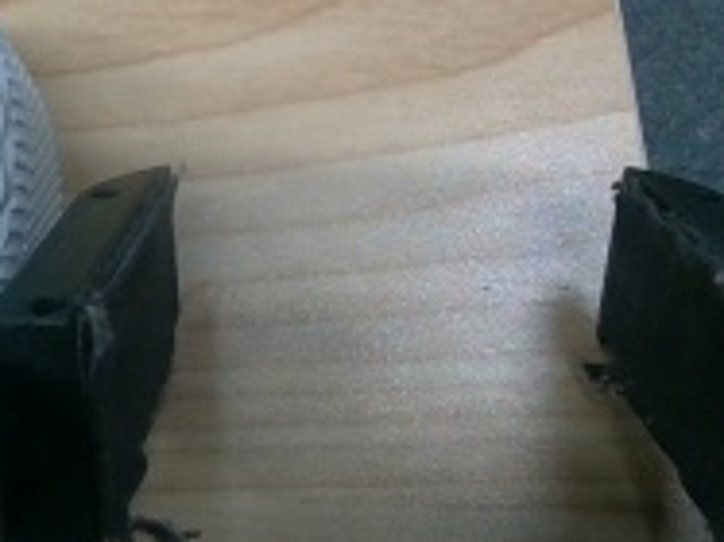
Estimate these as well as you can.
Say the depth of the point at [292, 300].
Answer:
11.2 cm
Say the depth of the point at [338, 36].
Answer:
13.1 cm
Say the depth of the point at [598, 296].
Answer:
11.4 cm
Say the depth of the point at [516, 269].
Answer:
11.5 cm
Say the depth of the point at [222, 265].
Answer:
11.4 cm
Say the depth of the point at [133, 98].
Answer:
12.4 cm
